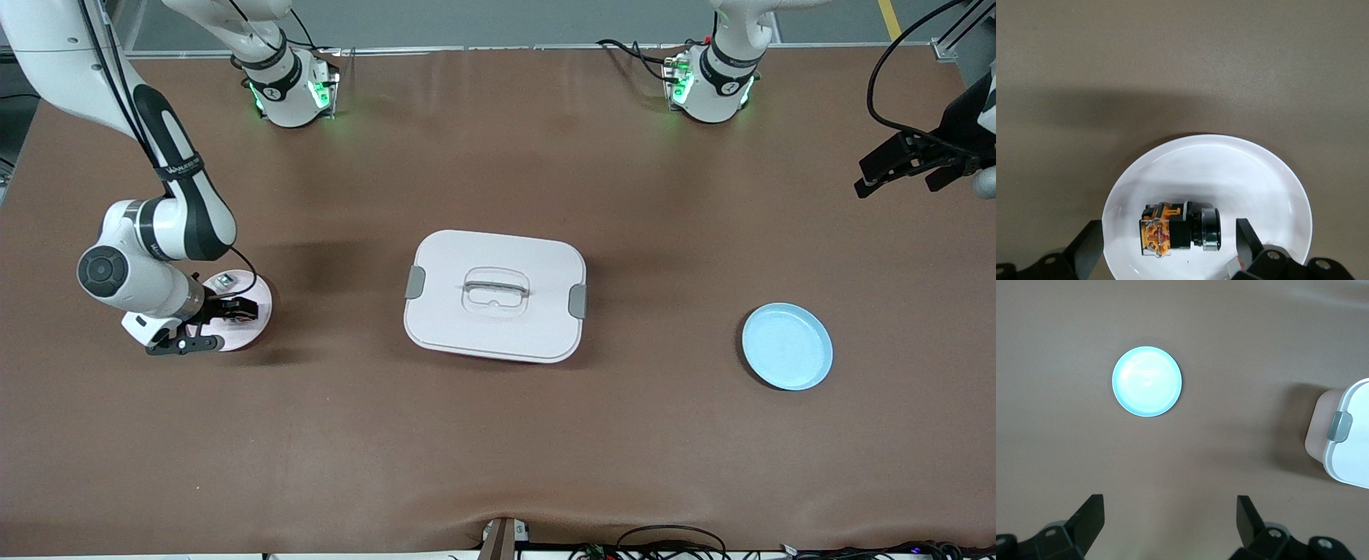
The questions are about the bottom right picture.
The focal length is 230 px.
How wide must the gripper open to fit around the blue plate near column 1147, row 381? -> 18.4 cm.
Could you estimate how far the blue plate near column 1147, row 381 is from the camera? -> 60.9 cm.
